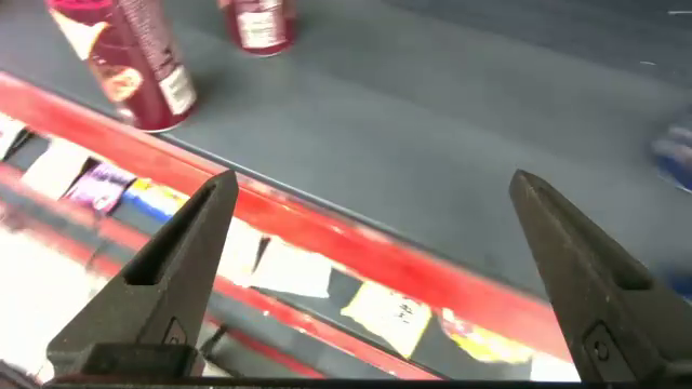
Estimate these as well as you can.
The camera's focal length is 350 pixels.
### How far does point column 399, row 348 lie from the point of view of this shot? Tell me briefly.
24.4 in or so.

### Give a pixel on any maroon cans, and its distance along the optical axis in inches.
column 135, row 59, 9.5 in

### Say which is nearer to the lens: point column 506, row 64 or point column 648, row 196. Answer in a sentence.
It's point column 648, row 196.

